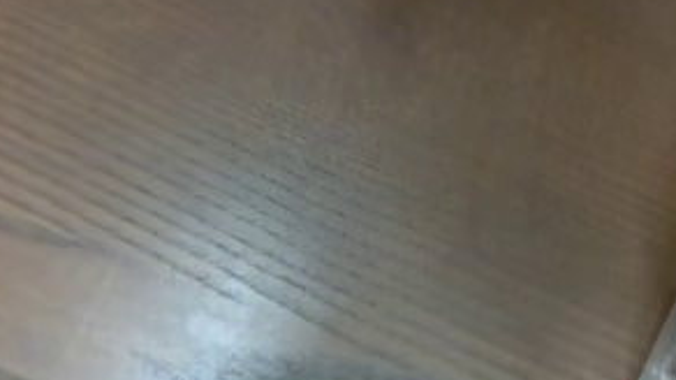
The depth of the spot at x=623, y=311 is 289 mm.
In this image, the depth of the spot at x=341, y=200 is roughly 286 mm.
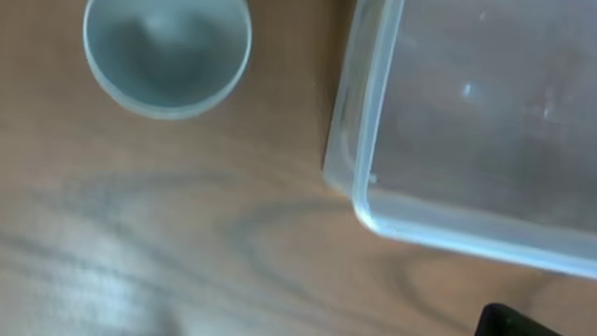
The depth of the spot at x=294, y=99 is 326 mm.
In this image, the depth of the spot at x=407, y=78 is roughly 341 mm.
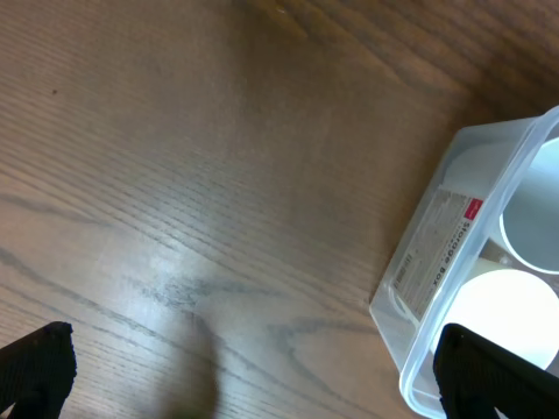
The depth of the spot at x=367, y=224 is 298 mm.
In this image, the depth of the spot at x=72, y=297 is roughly 288 mm.
